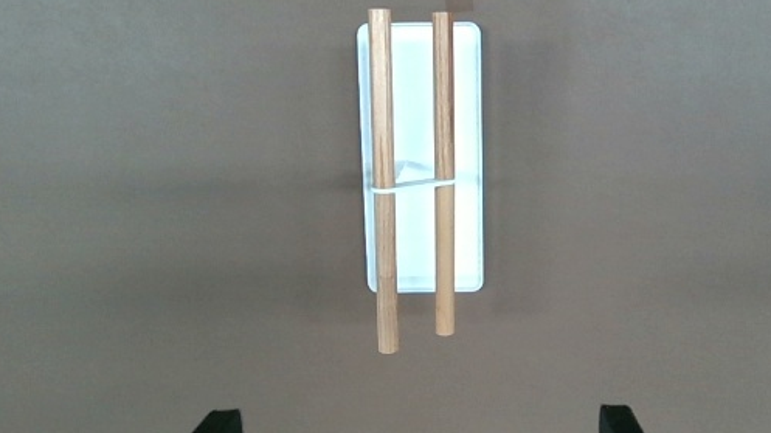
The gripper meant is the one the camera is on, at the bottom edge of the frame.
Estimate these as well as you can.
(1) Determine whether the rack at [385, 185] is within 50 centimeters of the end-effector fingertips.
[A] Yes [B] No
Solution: A
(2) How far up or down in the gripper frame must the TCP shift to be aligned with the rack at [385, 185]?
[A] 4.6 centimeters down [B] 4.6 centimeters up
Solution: B
